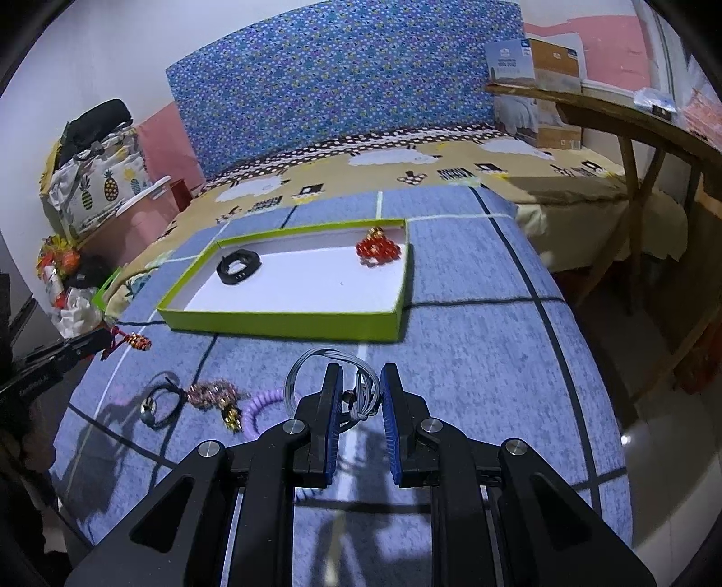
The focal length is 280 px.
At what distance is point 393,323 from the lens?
0.663 ft

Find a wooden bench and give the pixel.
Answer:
[632, 131]

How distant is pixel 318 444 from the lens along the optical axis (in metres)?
0.07

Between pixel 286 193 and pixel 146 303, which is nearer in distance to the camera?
pixel 146 303

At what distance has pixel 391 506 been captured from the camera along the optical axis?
125 millimetres

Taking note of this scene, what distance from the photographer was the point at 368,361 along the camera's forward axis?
208 mm

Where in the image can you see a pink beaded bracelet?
(210, 393)

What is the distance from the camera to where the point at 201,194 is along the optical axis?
1129 millimetres

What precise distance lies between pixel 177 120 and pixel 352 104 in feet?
3.33

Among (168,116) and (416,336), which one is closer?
(416,336)

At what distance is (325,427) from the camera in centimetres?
7.6

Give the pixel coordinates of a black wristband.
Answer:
[238,267]

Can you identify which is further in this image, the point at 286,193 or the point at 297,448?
the point at 286,193

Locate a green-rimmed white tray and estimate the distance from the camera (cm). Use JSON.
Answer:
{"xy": [289, 323], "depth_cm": 22.3}

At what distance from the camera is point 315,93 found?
108.9 centimetres

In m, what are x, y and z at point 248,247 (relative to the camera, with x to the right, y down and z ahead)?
(-0.156, -0.078, 0.367)

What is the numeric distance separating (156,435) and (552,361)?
33.2 centimetres

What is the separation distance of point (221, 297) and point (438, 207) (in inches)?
12.50

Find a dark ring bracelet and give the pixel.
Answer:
(156, 407)

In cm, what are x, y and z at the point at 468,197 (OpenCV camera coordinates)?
(16.9, -16.4, 38.6)

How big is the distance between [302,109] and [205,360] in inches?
54.68

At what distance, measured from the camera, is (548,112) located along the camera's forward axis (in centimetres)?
75.1

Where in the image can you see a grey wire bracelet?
(366,397)
